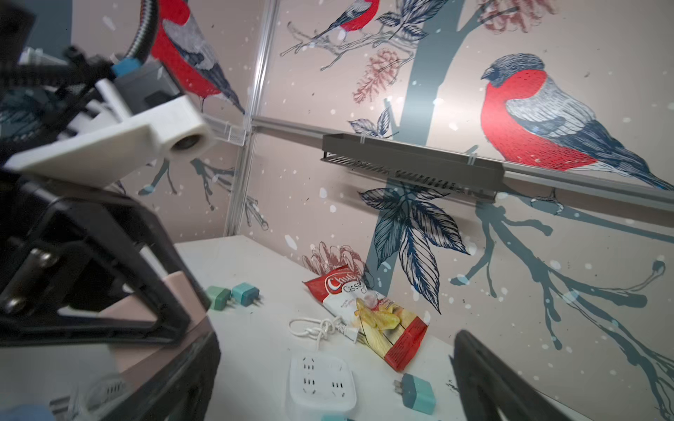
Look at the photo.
[INFO] depth reading for pixel x=265, y=244: 0.891 m
[INFO] pixel x=545, y=117/pixel x=601, y=195 farther from lens: pixel x=545, y=117
[INFO] pixel x=399, y=380 z-depth: 0.426 m
[INFO] real distance pixel x=601, y=195 to pixel x=245, y=17: 1.045 m
[INFO] depth offset pixel x=245, y=17 relative to pixel x=133, y=297: 0.664 m
[INFO] direct distance pixel x=545, y=117–pixel x=133, y=297: 0.737 m
[INFO] camera range to pixel x=268, y=97: 0.883 m
